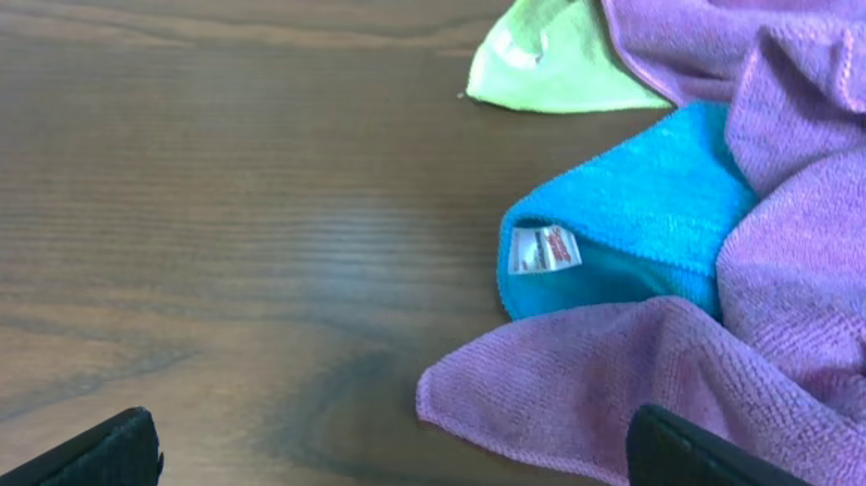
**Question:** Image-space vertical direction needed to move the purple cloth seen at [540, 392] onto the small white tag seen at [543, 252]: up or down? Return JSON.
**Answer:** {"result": "up"}

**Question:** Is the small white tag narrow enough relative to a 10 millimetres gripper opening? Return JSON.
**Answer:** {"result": false}

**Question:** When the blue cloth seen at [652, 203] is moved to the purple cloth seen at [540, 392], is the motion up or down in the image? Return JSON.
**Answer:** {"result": "down"}

